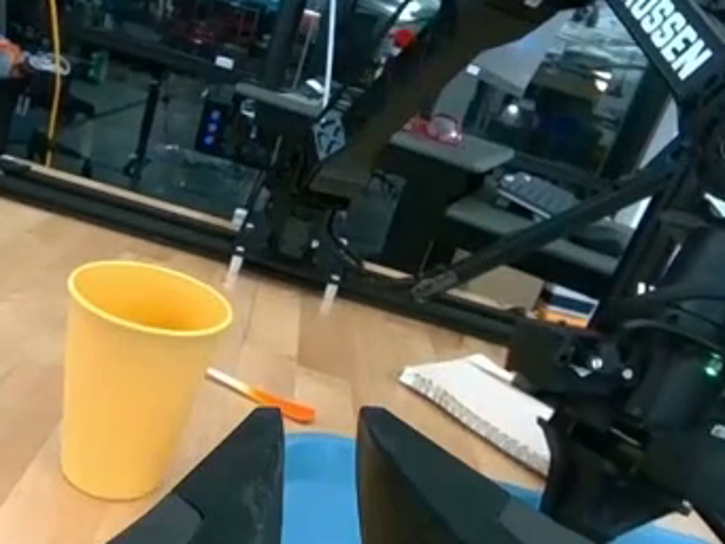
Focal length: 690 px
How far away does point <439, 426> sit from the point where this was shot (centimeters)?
60.7 cm
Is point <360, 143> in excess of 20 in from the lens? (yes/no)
Yes
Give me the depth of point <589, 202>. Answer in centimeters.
83.2 cm
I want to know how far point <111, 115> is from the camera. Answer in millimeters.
3402 mm
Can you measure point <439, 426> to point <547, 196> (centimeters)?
103.3 cm
